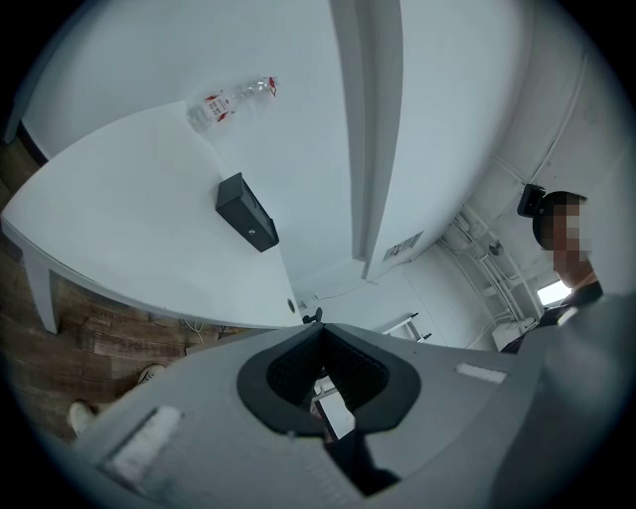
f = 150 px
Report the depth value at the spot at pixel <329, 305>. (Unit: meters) The camera is 2.13 metres from the spot at pixel <329, 305>.
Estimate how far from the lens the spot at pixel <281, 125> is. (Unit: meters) Close to 0.46 metres.
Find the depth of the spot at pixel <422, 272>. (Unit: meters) 2.18 metres from the camera.
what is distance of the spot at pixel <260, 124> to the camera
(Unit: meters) About 0.42 metres.
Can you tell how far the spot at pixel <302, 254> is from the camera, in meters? That's 1.26 metres.
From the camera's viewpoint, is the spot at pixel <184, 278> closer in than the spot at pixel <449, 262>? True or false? True.
